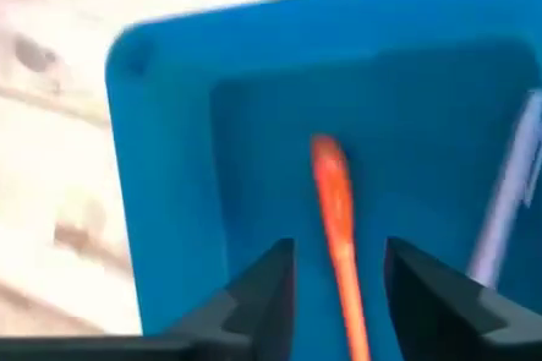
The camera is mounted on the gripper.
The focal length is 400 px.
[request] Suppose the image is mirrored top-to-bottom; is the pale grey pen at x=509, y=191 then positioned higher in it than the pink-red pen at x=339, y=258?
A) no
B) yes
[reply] A) no
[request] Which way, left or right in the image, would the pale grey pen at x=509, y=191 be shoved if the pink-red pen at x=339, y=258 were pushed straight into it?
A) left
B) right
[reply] B) right
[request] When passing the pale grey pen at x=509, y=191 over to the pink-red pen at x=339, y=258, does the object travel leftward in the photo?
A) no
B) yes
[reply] B) yes
